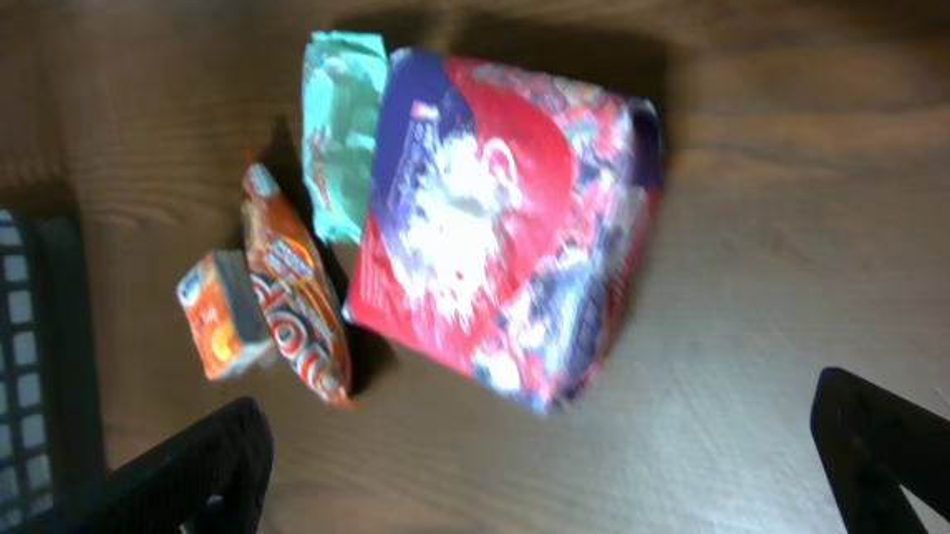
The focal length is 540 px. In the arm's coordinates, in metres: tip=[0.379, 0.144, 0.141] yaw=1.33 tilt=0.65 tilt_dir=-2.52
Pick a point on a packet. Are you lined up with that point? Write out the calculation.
Packet: at (518, 169)
Spot straight below the gripper: (706, 308)
Gap right in the picture ≈ -0.055 m
Gap up in the picture ≈ 0.056 m
Picture right, in the arm's axes = (cos(yaw), sin(yaw)) = (cos(1.33), sin(1.33)) = (0.238, 0.971)
Picture up, in the arm's axes = (-sin(yaw), cos(yaw)) = (-0.971, 0.238)
Move = gap right · picture right + gap up · picture up = -0.055 · (0.238, 0.971) + 0.056 · (-0.971, 0.238) = (-0.067, -0.040) m
Target = tip + move = (0.379, 0.144) + (-0.067, -0.040) = (0.312, 0.104) m
Length of the move = √((-0.067)² + (-0.040)²) = 0.078 m
Lined up (within 0.02 m)? 0.078 ≥ 0.02, so no
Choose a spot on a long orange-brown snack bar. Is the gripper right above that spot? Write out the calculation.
Long orange-brown snack bar: at (292, 286)
Spot straight below the gripper: (706, 308)
Gap right in the picture ≈ -0.235 m
Gap up in the picture ≈ -0.004 m
Picture right, in the arm's axes = (cos(yaw), sin(yaw)) = (cos(1.33), sin(1.33)) = (0.238, 0.971)
Picture up, in the arm's axes = (-sin(yaw), cos(yaw)) = (-0.971, 0.238)
Move = gap right · picture right + gap up · picture up = -0.235 · (0.238, 0.971) + (-0.004) · (-0.971, 0.238) = (-0.052, -0.229) m
Target = tip + move = (0.379, 0.144) + (-0.052, -0.229) = (0.327, -0.085) m
Length of the move = √((-0.052)² + (-0.229)²) = 0.235 m
Lined up (within 0.02 m)? 0.235 ≥ 0.02, so no
